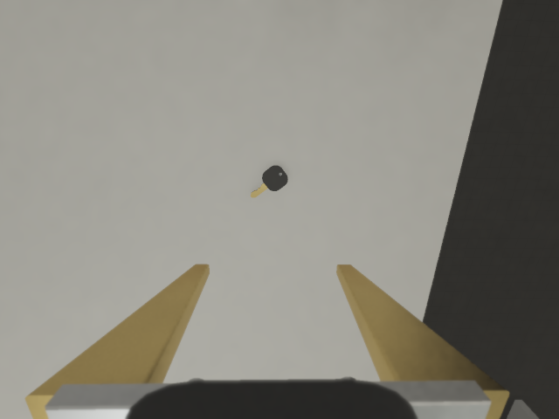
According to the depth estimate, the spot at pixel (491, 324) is 1.517 m from the camera.
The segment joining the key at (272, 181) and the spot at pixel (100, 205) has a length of 0.199 m.
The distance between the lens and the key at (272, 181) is 0.280 m.
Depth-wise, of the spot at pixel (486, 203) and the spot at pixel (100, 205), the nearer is the spot at pixel (100, 205).
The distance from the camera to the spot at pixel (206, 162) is 0.274 m.
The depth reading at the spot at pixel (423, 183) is 0.291 m.
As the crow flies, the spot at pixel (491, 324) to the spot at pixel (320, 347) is 1.757 m.
